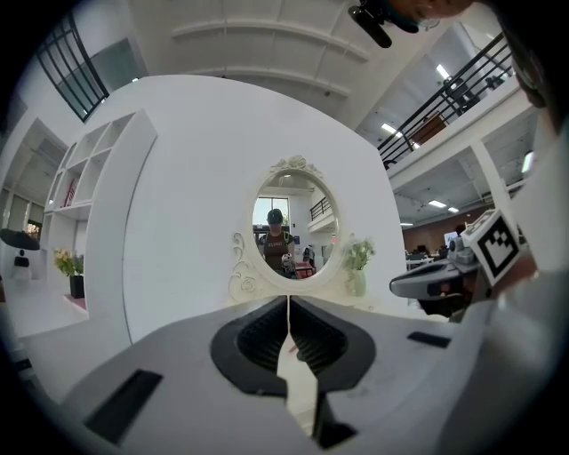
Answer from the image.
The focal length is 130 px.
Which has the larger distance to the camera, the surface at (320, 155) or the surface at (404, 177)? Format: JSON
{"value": "surface at (404, 177)"}
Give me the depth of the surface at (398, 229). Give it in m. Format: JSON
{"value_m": 0.861}
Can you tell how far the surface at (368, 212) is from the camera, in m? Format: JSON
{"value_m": 0.795}
